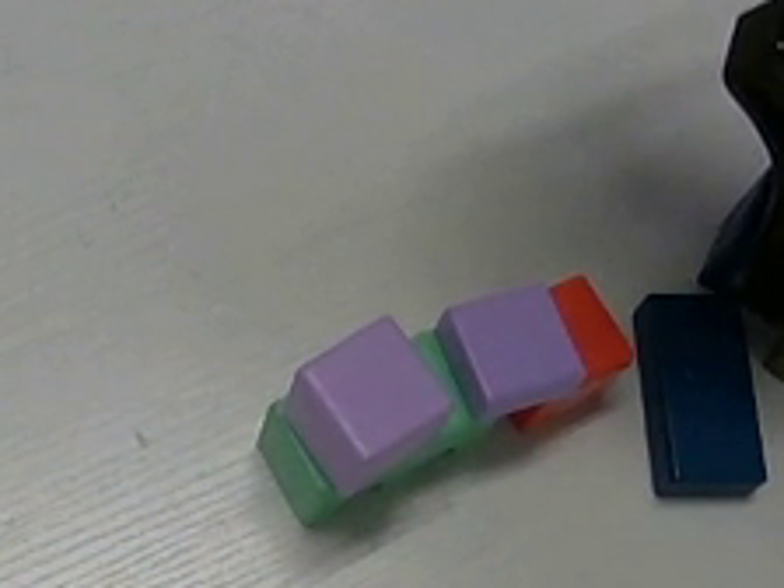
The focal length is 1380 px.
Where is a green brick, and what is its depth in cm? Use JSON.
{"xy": [288, 456], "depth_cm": 37.2}
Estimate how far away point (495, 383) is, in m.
0.361
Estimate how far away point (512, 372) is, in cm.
36.2
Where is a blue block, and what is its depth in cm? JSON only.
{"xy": [698, 397], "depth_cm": 40.0}
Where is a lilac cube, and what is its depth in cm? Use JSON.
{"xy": [365, 404], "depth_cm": 33.9}
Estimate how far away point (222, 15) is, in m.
0.441
